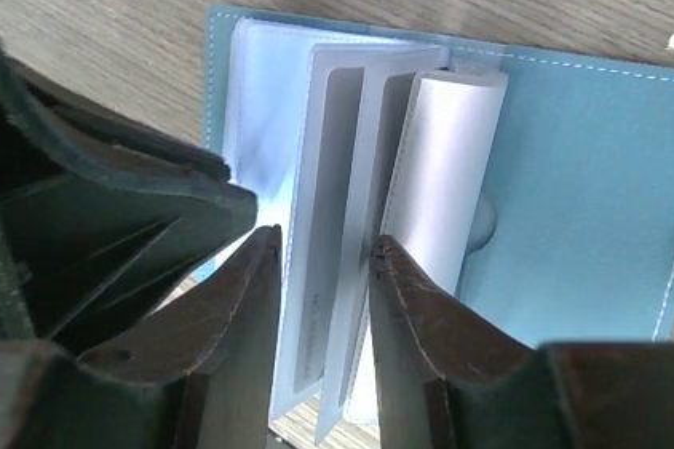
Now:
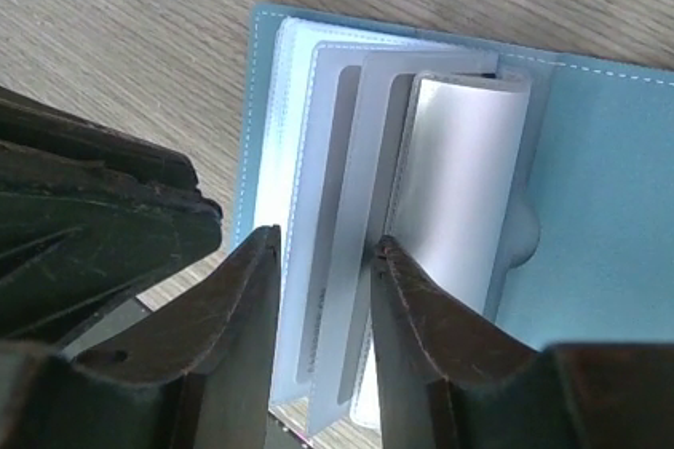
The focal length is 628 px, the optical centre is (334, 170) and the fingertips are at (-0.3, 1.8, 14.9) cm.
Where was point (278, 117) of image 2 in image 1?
[237, 118]
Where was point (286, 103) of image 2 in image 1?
[244, 104]
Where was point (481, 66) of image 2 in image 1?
[439, 60]
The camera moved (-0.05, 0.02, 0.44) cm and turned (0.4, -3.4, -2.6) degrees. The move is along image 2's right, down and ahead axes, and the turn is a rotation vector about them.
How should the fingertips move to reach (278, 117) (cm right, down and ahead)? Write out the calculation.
Same point in image 1: (237, 118)
Lens distortion: small
With the camera's turn undone = (237, 118) rotated by (-0.4, 3.4, 2.6) degrees = (277, 119)
Parallax in y = 119 - 117 = 2 px, too small to triangulate
Depth ≈ 20.6 cm
Right of the camera = (x - centre x) · depth / focal length = (278 - 334) · 20.6 / 628 = -1.8 cm
Down from the camera = (y - centre y) · depth / focal length = (117 - 170) · 20.6 / 628 = -1.7 cm
From the fingertips = (right, down, depth) - fingertips = (-1.8, -1.7, 20.6) - (-0.3, 1.8, 14.9) = (-1.5, -3.5, 5.7) cm
Would the fingertips close on that exact spot? no
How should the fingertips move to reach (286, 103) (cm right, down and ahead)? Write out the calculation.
Same point in image 1: (244, 104)
Lens distortion: small
With the camera's turn undone = (244, 104) rotated by (-0.4, 3.4, 2.6) degrees = (285, 106)
Parallax in y = 106 - 103 = 3 px, too small to triangulate
Depth ≈ 20.1 cm
Right of the camera = (x - centre x) · depth / focal length = (286 - 334) · 20.1 / 628 = -1.5 cm
Down from the camera = (y - centre y) · depth / focal length = (103 - 170) · 20.1 / 628 = -2.1 cm
From the fingertips = (right, down, depth) - fingertips = (-1.5, -2.1, 20.1) - (-0.3, 1.8, 14.9) = (-1.2, -3.9, 5.2) cm
Would the fingertips close on that exact spot? no
